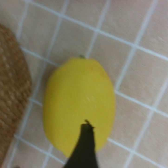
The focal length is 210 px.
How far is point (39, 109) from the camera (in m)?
0.23
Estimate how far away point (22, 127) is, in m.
0.24
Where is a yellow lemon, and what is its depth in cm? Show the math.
Pixel: (79, 102)
Opposite edges: (42, 107), (115, 107)
Span in pixels = 115 - 42 = 73 px
Physical span ~ 6.2 cm
Distance from the camera = focal length * physical span / span in pixels = 210 * 6.2 / 73 = 17.8 cm
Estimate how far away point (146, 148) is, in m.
0.20
